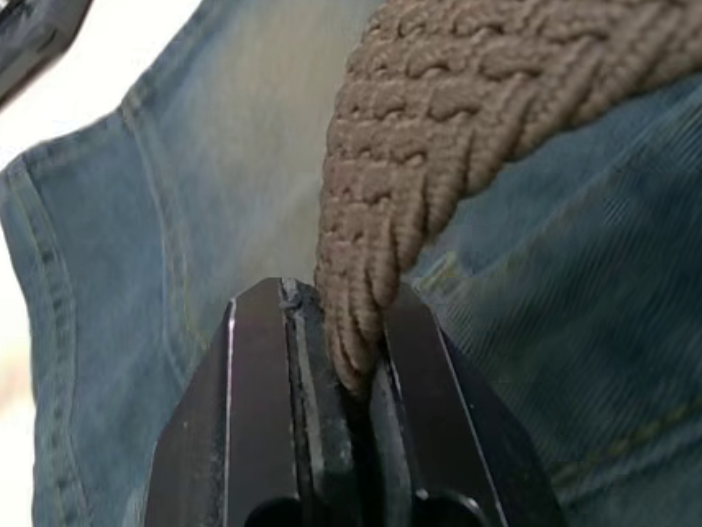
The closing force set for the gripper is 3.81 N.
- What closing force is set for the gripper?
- The closing force set for the gripper is 3.81 N.
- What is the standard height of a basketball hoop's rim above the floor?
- 10 feet (about 3.05 metres)
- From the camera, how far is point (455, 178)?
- 63 millimeters
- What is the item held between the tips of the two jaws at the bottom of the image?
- A brown woven strap, resembling a belt
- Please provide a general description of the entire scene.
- Two dark gripper jaws at the bottom of the image hold the end of a brown woven strap that extends toward the upper right. Behind it lies faded blue denim with visible seams, resting on a bright surface, and part of a dark object appears in the upper left corner.
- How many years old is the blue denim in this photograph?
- The age of the denim cannot be determined from the photograph.
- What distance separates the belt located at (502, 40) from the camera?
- 64 millimeters
